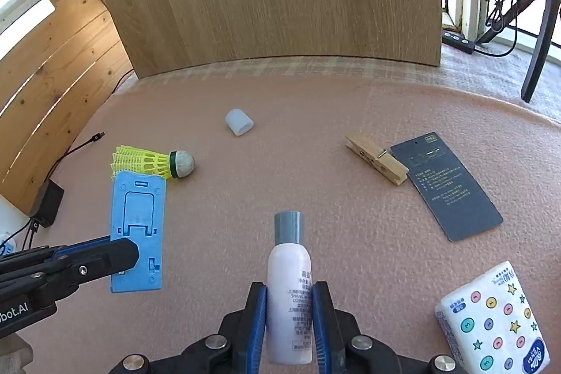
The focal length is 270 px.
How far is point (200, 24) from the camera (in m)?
0.32
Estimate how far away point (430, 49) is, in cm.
23.7
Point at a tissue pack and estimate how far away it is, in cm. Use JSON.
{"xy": [492, 329], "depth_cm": 10.6}
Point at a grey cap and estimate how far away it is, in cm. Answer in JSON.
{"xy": [289, 228], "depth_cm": 12.9}
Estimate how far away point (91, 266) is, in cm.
12.0
